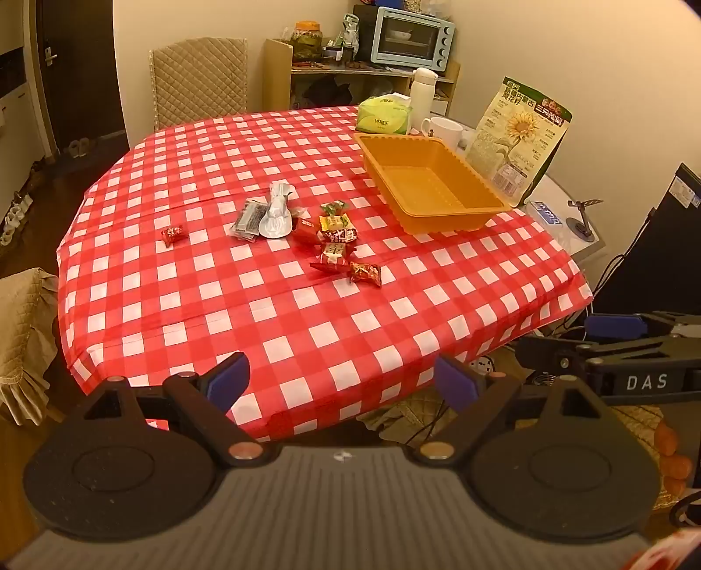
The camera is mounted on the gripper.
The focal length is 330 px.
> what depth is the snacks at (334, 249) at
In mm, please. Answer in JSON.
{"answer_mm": 428}
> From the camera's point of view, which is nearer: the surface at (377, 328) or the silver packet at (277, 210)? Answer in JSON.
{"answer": "surface at (377, 328)"}
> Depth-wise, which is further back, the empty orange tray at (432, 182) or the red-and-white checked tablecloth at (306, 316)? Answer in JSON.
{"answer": "empty orange tray"}
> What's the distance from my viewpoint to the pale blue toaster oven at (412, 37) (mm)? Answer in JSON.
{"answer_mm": 1279}
